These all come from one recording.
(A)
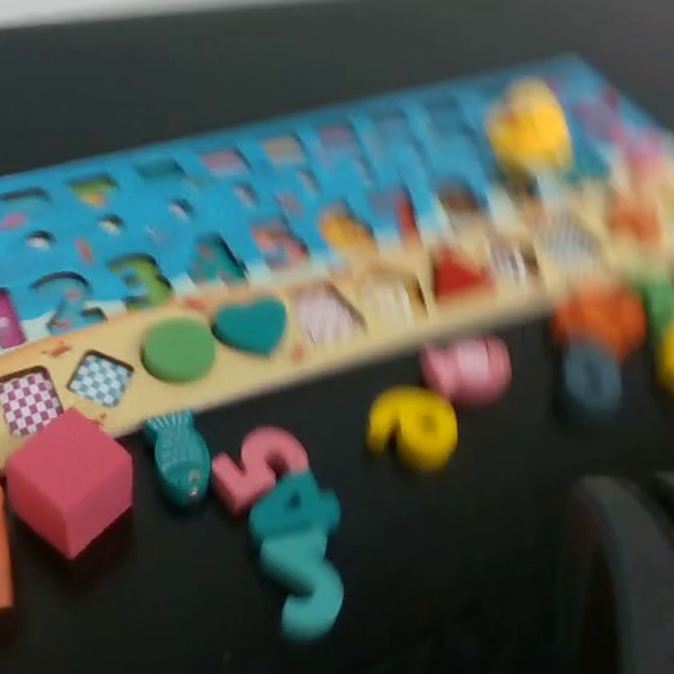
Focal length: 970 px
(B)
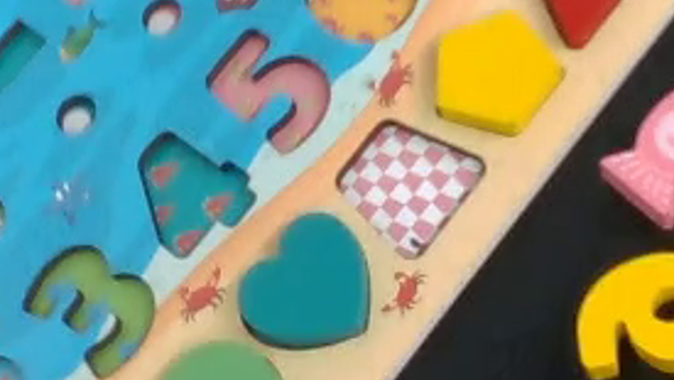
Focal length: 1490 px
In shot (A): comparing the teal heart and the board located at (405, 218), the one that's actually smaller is the teal heart.
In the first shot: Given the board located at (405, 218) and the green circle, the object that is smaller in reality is the green circle.
